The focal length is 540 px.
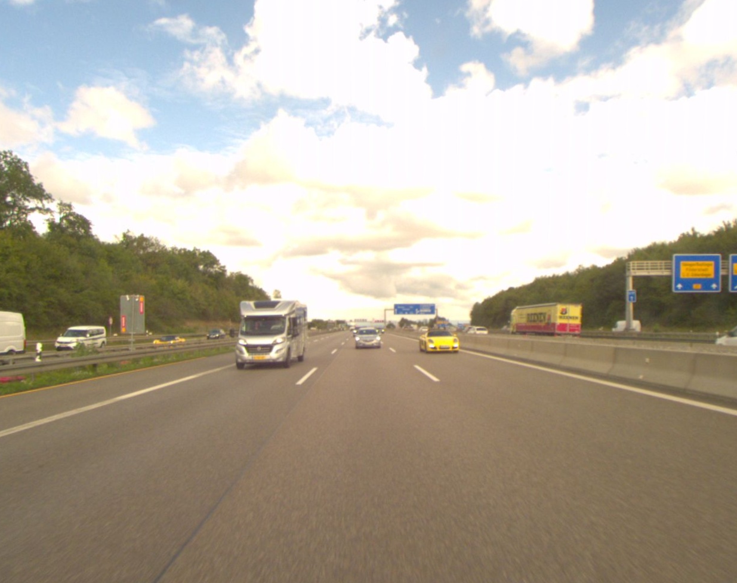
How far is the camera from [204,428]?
8963 mm

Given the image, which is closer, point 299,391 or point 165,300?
point 299,391

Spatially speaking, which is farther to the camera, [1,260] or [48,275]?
[48,275]

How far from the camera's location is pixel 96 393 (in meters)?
14.6

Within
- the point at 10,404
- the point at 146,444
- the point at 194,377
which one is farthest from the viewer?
the point at 194,377

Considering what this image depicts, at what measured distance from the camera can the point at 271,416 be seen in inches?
396

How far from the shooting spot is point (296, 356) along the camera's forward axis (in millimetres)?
22248

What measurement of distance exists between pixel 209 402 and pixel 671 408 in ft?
31.3

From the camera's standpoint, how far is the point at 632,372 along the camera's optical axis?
1353cm

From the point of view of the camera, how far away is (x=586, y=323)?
52.4 metres

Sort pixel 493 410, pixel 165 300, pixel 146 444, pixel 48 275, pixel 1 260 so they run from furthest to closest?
pixel 165 300 → pixel 48 275 → pixel 1 260 → pixel 493 410 → pixel 146 444

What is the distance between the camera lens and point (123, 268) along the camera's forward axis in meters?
75.0

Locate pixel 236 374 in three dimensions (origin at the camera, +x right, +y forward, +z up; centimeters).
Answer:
(-482, 1937, -304)

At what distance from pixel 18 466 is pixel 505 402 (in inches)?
335

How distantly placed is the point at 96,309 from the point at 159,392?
4535cm

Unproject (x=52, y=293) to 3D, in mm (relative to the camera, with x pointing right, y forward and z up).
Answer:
(-28315, 48111, -348)

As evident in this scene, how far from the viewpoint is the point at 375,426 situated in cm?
881

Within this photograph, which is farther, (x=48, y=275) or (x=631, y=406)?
(x=48, y=275)

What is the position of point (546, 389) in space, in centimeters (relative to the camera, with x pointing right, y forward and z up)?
(430, 1309, -242)

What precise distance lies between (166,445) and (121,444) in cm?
71

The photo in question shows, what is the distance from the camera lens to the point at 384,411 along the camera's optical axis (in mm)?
10299

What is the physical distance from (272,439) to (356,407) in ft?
10.4

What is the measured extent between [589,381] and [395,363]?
962cm
